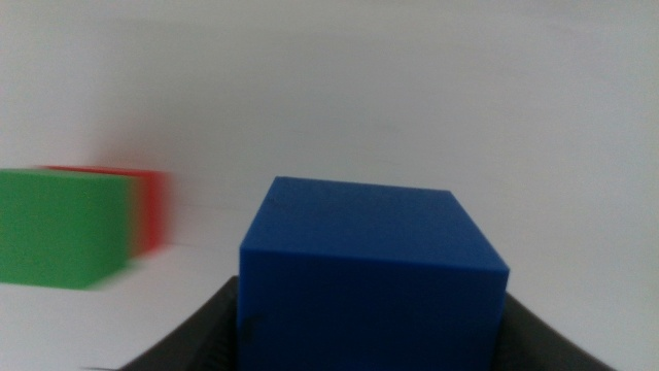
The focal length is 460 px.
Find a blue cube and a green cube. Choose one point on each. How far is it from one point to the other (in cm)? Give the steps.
Blue cube: at (374, 269), depth ≈ 9.0 cm
Green cube: at (65, 212), depth ≈ 19.5 cm
Offset across the image ≈ 11.8 cm
Depth offset = 19.5 - 9.0 = 10.5 cm
Straight-line distance = sqrt(offset across the image^2 + depth offset^2) = sqrt(11.8^2 + 10.5^2) = 15.8 cm
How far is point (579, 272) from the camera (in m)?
0.302
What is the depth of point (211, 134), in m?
0.296
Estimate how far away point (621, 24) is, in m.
0.302
